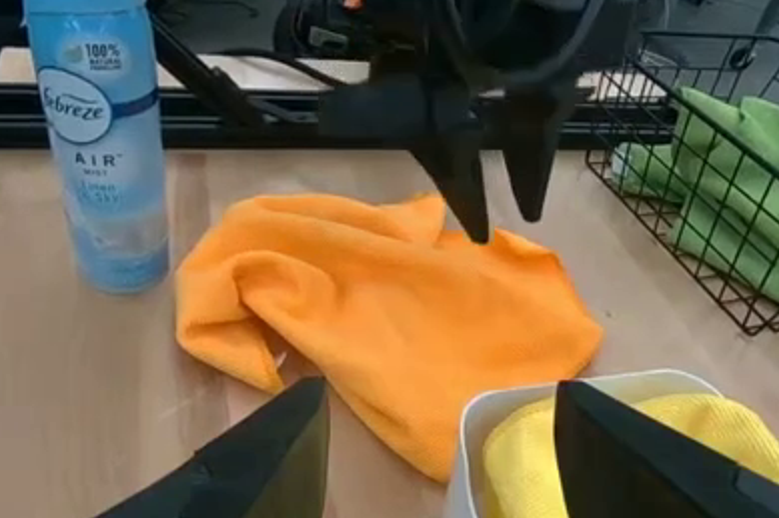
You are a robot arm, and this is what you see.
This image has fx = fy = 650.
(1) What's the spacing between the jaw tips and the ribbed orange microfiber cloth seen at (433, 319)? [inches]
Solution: 11.8
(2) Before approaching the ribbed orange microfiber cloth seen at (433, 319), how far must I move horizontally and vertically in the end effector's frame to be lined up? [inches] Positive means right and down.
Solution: (0.7, 4.1)
